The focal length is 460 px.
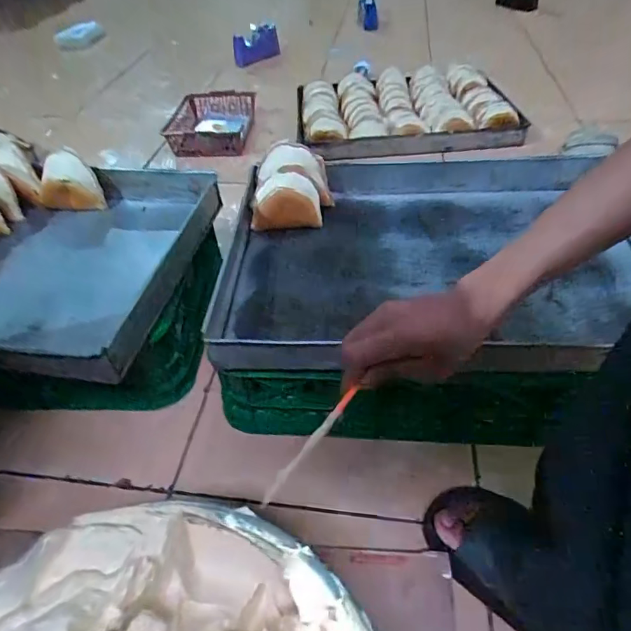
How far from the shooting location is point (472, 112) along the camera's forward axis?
1270mm

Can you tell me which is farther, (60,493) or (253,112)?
(253,112)

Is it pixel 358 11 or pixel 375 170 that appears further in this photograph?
pixel 358 11

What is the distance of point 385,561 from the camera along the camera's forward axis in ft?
1.734

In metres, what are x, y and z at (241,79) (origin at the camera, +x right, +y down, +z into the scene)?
(-0.348, -1.111, 2.146)

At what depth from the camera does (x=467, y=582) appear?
1.663 feet

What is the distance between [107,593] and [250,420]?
0.341m

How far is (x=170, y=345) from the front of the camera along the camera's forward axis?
2.228 feet

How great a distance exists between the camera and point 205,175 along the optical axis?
0.803m

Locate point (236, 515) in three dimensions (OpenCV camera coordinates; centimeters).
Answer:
(-7.1, 18.2, 41.4)

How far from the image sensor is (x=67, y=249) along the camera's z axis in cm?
76.0

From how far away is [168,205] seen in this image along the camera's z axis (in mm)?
838

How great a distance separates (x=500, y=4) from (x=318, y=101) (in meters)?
1.657

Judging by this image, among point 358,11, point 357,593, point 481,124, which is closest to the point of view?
point 357,593

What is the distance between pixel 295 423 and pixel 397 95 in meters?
1.110

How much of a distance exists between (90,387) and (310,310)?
1.140ft

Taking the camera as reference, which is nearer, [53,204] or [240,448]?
[240,448]

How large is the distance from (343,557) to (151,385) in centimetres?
37.1

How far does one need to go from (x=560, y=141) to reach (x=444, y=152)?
0.340 m

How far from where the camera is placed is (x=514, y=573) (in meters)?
0.479

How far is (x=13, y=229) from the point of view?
2.659ft

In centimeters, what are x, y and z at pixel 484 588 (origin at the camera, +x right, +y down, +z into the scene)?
(18.3, 29.6, 49.4)

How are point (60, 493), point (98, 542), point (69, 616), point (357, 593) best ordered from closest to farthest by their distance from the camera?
point (69, 616), point (98, 542), point (357, 593), point (60, 493)
